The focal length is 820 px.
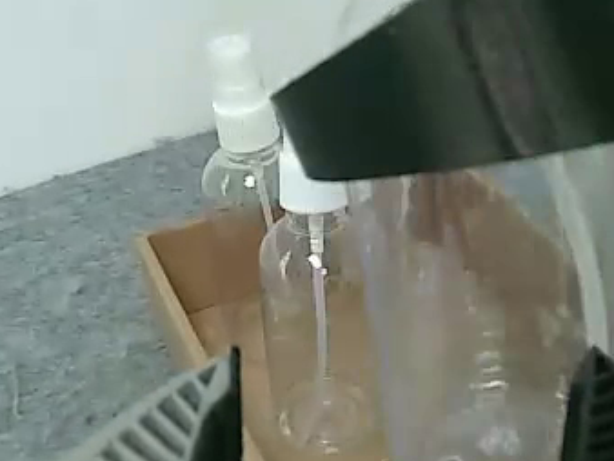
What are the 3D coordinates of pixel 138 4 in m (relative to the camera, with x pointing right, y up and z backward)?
(-0.098, 0.132, -0.481)

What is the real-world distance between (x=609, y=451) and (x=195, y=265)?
11.40 inches

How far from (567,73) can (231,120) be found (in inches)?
9.03

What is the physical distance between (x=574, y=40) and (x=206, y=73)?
469mm

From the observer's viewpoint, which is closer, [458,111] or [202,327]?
[458,111]

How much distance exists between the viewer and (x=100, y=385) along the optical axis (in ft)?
1.170

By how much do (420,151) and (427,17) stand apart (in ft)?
0.051

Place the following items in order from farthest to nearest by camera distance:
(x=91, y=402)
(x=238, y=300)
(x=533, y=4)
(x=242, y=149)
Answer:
(x=238, y=300), (x=91, y=402), (x=242, y=149), (x=533, y=4)

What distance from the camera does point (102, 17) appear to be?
1.552 ft

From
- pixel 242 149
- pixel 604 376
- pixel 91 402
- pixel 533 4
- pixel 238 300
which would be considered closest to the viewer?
pixel 533 4

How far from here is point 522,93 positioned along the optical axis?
0.077m

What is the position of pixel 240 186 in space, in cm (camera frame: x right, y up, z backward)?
(-2.5, 1.7, -31.2)

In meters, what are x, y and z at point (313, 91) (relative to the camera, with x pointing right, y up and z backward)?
(0.001, 0.018, -0.104)

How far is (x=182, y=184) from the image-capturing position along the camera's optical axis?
0.488 m

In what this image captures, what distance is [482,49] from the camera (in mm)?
78

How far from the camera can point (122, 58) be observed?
491 millimetres

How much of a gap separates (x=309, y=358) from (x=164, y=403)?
0.600 feet

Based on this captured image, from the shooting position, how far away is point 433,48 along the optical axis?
82 mm

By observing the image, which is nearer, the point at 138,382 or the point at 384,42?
the point at 384,42

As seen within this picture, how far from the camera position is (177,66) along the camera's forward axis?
51.2cm

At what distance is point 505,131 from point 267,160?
231mm

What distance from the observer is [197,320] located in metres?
0.382

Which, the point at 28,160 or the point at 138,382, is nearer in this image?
the point at 138,382
